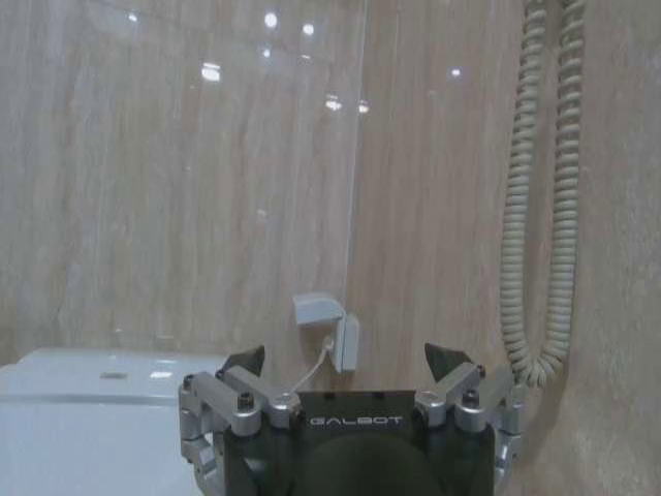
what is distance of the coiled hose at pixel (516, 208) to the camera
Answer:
26.0 cm.
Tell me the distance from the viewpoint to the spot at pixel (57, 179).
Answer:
78.0 cm.
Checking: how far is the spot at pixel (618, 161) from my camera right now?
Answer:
25.2 cm.
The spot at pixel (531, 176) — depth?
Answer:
31.3 cm.
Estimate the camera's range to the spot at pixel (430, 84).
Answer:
57.0 cm.
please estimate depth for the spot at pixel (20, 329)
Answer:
75.2 cm.
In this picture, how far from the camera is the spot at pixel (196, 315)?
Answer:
83.8 cm.
